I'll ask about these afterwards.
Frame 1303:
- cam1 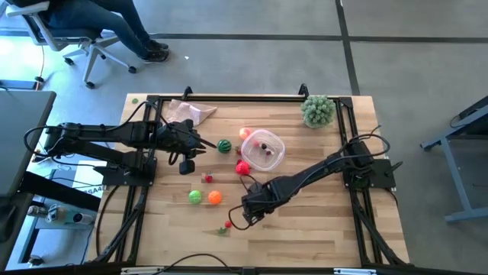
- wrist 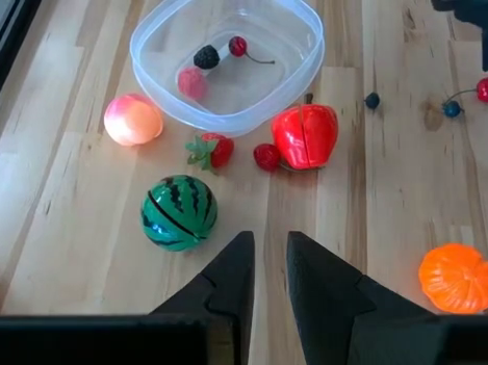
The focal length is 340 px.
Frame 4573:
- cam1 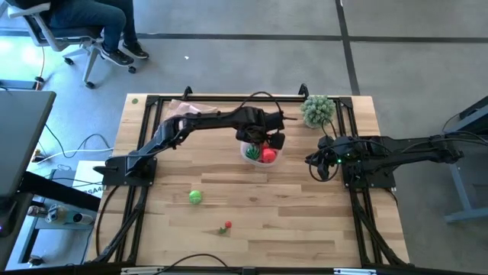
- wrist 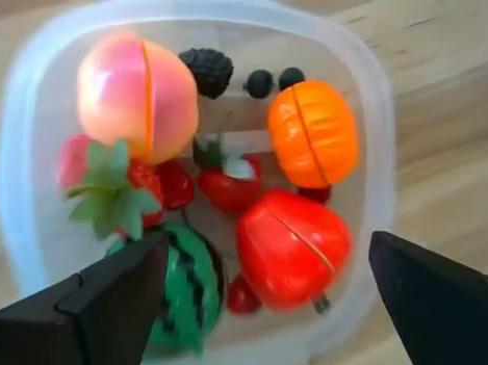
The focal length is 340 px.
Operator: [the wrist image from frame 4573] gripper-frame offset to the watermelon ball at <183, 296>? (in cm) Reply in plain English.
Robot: Head 3.4 centimeters left, 2.8 centimeters down and 1.2 centimeters forward.
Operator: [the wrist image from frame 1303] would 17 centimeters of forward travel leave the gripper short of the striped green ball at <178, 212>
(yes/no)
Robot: no
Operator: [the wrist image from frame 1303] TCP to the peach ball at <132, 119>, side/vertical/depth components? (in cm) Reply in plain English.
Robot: The fingertips need to go 11.6 centimeters left, 1.1 centimeters up and 21.7 centimeters forward.
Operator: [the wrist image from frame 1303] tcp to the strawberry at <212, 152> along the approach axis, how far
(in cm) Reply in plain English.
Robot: Roughly 20.2 centimeters ahead of the tips.
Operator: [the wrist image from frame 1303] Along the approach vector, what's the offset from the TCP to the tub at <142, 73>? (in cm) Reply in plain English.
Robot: Roughly 29.3 centimeters.
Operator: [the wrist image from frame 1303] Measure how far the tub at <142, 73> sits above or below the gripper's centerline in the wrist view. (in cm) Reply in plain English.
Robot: Roughly 5.1 centimeters up.
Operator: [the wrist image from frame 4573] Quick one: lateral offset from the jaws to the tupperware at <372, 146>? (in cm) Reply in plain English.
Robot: 6.8 centimeters right.
